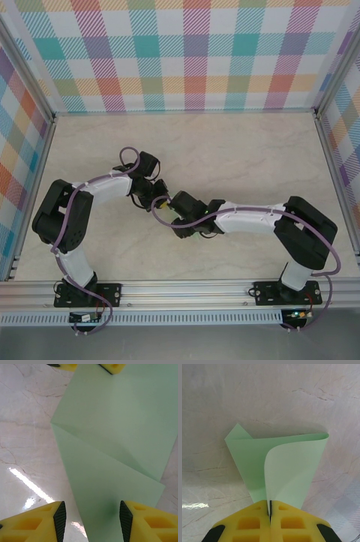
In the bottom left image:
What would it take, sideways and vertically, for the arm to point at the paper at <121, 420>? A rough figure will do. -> Right 0.02 metres, up 0.04 metres.
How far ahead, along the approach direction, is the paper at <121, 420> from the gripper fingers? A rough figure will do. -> 0.05 metres.
